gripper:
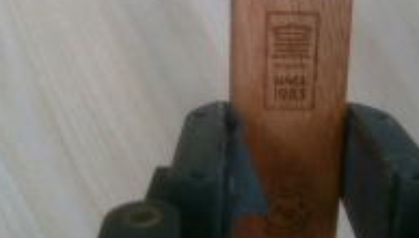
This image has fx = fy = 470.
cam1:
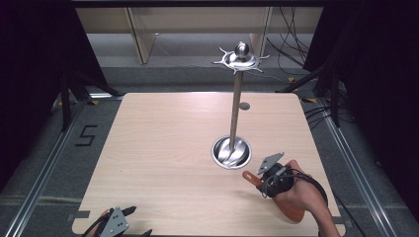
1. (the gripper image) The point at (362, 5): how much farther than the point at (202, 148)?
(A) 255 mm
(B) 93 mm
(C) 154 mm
B
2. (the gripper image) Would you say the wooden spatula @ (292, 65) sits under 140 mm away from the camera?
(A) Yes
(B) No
A
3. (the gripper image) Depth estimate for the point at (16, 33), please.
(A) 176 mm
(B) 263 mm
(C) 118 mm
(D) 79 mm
A
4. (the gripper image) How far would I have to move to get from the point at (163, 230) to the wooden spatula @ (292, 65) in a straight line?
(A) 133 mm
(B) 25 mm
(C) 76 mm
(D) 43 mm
D
